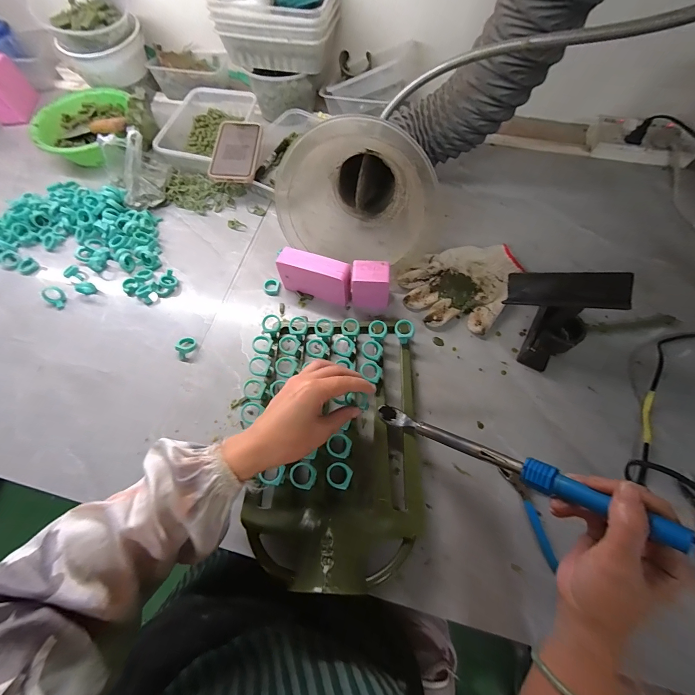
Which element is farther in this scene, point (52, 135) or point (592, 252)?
point (52, 135)

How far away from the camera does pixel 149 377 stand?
1.597 ft

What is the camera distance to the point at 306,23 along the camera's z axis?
57.1cm

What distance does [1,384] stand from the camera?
48.6 centimetres

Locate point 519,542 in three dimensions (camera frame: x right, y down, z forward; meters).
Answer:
(0.198, 0.225, 0.379)

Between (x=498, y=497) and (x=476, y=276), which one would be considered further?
(x=476, y=276)

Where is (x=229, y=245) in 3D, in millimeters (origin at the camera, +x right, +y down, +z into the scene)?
(-211, -183, 591)

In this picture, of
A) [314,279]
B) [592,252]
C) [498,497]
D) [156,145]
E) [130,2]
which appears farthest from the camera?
[130,2]

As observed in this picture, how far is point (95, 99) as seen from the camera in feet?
2.305

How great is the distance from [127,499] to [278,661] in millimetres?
218

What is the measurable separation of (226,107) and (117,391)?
67.3cm

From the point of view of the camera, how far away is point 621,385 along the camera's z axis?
1.496 ft

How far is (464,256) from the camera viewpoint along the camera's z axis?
0.545m

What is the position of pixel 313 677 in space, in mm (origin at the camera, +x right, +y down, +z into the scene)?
(-31, 297, 296)

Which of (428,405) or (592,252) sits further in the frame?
(592,252)

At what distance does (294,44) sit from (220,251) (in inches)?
15.73

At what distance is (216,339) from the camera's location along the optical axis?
0.505 metres

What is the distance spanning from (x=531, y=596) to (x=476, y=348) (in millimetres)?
298

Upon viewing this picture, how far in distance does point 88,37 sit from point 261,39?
34.7 cm

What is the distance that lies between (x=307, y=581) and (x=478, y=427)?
0.271 metres

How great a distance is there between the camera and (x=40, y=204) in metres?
0.610

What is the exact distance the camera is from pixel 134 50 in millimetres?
701

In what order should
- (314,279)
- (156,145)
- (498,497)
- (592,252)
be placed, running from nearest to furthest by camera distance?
(498,497), (314,279), (592,252), (156,145)
